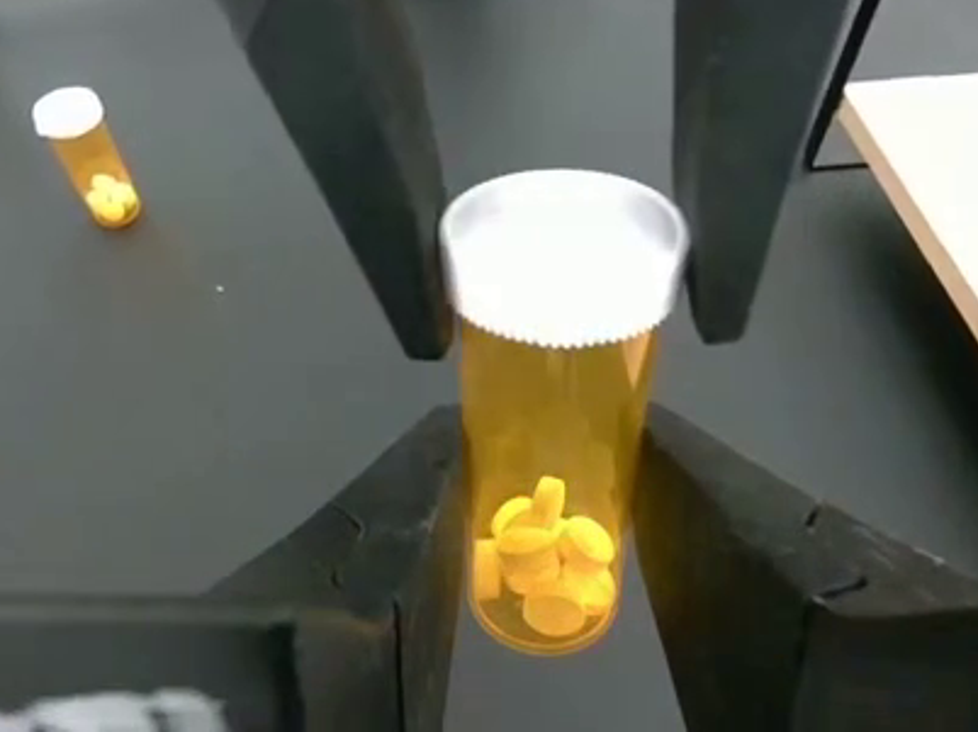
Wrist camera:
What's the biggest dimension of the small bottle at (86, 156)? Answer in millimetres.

It measures roughly 65 mm.

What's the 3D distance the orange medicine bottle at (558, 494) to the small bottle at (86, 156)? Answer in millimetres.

About 310 mm.

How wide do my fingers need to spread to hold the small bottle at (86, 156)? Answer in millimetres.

Something like 25 mm.

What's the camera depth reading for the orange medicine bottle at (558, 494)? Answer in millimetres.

The camera is 96 mm from the orange medicine bottle at (558, 494).

